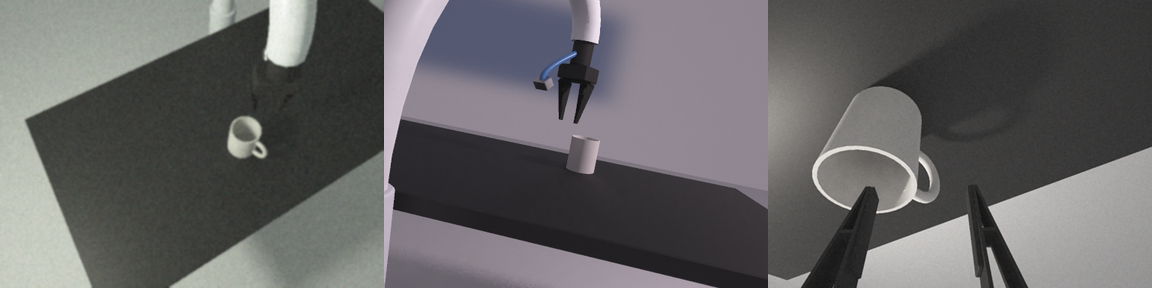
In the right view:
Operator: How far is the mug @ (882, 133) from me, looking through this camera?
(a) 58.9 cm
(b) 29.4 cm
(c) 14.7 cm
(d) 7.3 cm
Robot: c
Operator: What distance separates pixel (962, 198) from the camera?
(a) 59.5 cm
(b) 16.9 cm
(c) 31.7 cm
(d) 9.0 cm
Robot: c
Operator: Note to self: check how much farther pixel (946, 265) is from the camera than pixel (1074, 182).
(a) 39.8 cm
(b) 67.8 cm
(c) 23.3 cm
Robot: b
